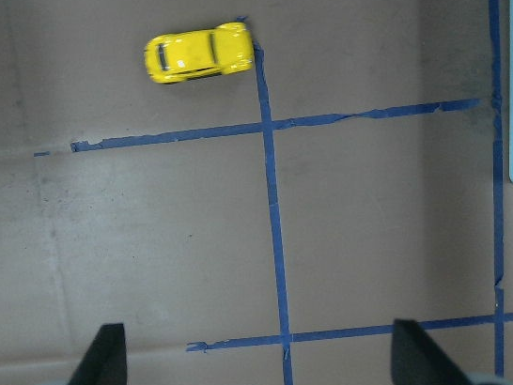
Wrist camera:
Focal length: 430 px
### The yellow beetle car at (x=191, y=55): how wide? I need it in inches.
around 1.8 in

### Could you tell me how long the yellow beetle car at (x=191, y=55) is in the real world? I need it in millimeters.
around 108 mm

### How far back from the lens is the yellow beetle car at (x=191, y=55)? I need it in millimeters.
around 428 mm

